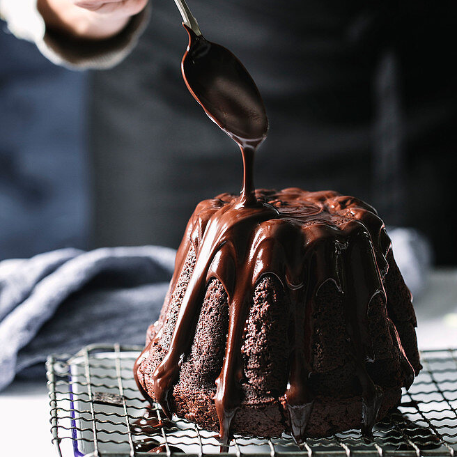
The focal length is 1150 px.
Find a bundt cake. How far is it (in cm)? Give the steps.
Pixel: (281, 320)
Opposite edges: (134, 373), (401, 276)
Apparent span = sqrt((401 - 134)**2 + (373 - 276)**2) = 284 px
Physical span ~ 16.7 cm
Depth = focal length * physical span / apparent span = 1150 * 16.7 / 284 = 67.6 cm
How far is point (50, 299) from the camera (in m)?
0.845
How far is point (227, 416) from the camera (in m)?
0.665
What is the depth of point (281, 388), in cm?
66.9
